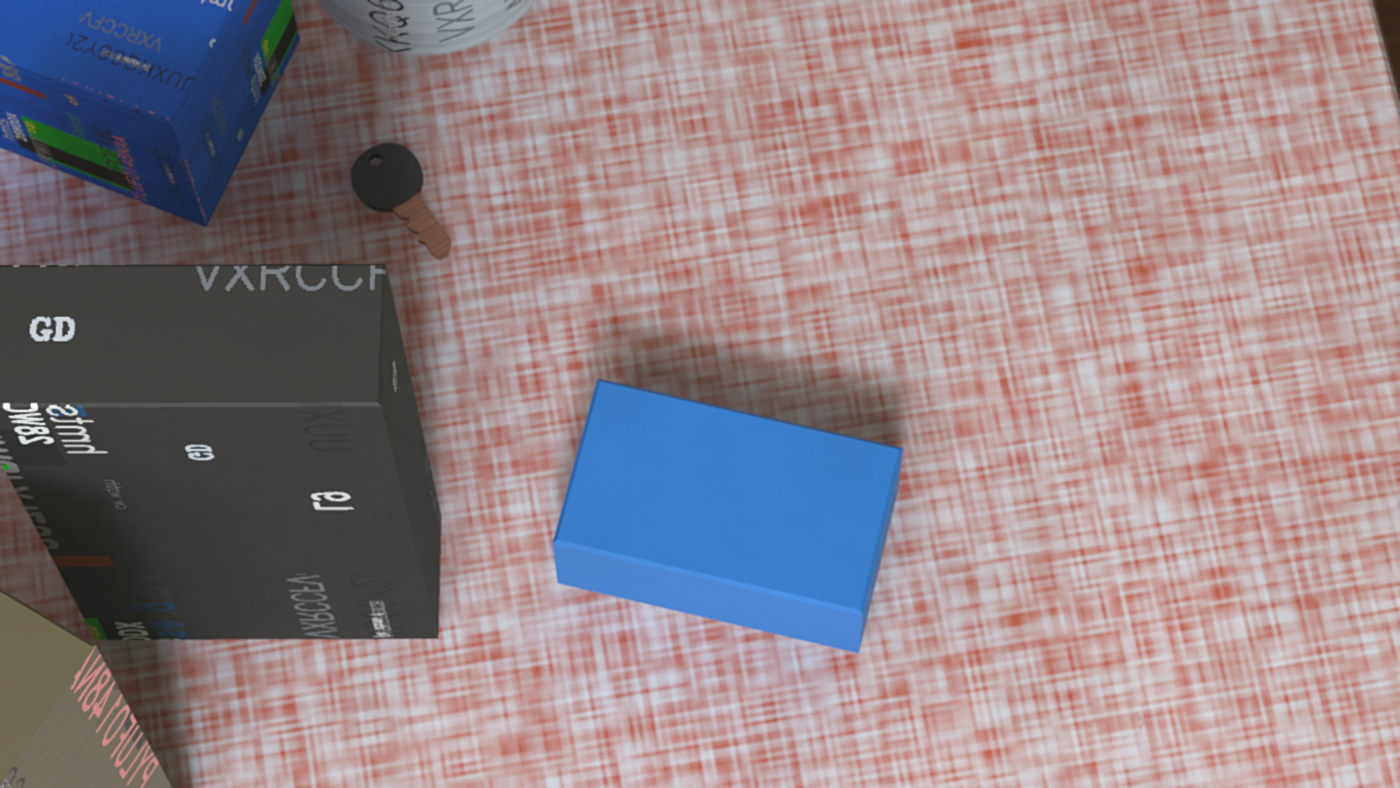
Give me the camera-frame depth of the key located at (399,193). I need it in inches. 43.2in
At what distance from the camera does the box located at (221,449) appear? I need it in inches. 35.7in
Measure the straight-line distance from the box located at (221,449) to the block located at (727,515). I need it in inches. 6.7in
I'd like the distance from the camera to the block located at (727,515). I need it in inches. 40.4in
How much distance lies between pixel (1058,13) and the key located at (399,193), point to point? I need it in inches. 7.9in
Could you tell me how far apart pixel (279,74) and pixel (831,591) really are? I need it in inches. 9.3in
